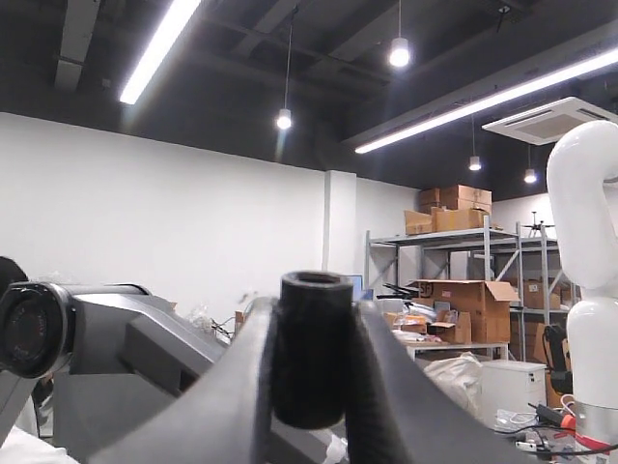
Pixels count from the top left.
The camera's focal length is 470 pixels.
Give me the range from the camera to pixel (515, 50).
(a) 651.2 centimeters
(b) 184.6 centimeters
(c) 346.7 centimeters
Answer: (c)
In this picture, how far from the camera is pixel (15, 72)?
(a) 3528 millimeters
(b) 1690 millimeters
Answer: (a)
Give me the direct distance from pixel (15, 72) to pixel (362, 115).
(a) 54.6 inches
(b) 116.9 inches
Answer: (b)
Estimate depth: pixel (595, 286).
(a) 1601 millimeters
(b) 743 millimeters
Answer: (b)
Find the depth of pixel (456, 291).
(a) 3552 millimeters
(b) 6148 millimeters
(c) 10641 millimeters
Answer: (a)
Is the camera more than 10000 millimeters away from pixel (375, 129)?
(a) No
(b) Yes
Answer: (a)
